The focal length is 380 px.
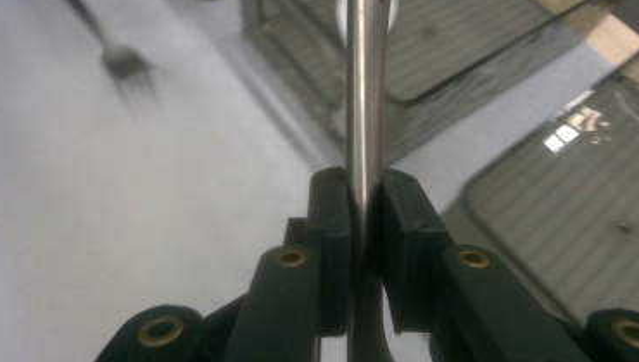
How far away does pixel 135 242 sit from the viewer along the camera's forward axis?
0.663ft

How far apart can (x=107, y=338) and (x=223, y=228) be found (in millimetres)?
74

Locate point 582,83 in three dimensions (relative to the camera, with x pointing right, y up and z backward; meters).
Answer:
(0.211, 0.078, -0.292)

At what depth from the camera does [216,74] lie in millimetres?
257

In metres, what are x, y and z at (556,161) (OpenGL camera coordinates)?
(0.163, 0.014, -0.253)

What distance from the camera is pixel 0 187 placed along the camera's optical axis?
8.16 inches

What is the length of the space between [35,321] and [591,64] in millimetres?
414

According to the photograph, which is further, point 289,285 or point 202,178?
point 202,178

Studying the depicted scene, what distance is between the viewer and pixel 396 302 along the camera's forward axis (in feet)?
0.257

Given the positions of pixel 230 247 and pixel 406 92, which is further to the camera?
pixel 406 92

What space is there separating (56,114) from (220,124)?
0.098 metres

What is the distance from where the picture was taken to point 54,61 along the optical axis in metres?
0.247

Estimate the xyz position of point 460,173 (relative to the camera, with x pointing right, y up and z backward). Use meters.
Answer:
(0.092, 0.005, -0.243)

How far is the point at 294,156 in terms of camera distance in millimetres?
235

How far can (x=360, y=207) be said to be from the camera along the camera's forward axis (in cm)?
9.2

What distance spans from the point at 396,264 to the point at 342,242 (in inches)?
0.53

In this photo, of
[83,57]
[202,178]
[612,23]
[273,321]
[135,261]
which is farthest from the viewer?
[612,23]

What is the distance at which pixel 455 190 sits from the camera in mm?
237

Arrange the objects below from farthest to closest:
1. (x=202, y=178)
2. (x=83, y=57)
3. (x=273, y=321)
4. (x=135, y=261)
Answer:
(x=83, y=57) → (x=202, y=178) → (x=135, y=261) → (x=273, y=321)

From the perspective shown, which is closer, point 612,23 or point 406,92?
point 406,92

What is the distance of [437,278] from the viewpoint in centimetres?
7.1
